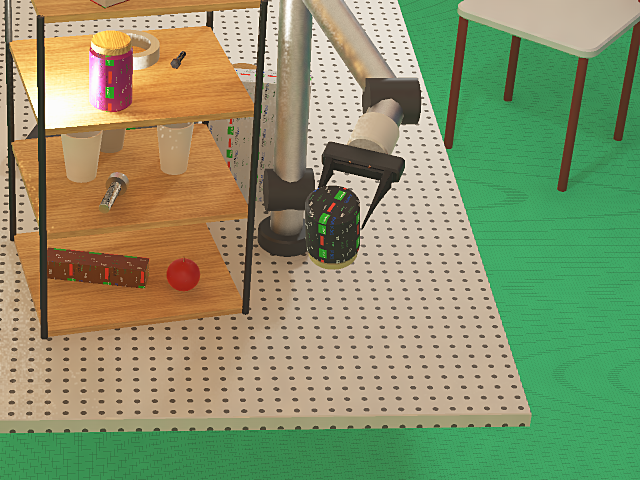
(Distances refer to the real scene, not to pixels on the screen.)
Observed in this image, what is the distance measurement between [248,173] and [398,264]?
1.167 feet

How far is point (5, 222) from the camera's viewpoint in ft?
11.481

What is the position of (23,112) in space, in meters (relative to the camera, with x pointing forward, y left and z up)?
(3.855, 0.618, 0.266)

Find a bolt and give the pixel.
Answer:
[113,190]

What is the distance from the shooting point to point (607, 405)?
4.497m

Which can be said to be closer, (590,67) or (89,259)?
(89,259)

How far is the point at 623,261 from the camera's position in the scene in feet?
16.549

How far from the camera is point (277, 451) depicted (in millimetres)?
4261

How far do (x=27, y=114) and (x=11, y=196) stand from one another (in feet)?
1.616

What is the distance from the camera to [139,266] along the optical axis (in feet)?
10.882

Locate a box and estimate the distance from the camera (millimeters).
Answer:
(97, 268), 3311 millimeters

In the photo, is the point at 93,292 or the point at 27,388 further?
the point at 93,292

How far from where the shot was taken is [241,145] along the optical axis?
3558mm

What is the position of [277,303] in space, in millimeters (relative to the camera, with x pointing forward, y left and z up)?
(3339, 77, -115)

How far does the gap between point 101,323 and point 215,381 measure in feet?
0.802

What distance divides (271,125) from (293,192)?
18.8cm

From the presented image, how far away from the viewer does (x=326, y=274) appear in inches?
135.00

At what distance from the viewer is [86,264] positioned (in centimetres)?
331.0

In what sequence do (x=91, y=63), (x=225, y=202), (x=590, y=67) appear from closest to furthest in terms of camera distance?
(x=91, y=63) → (x=225, y=202) → (x=590, y=67)
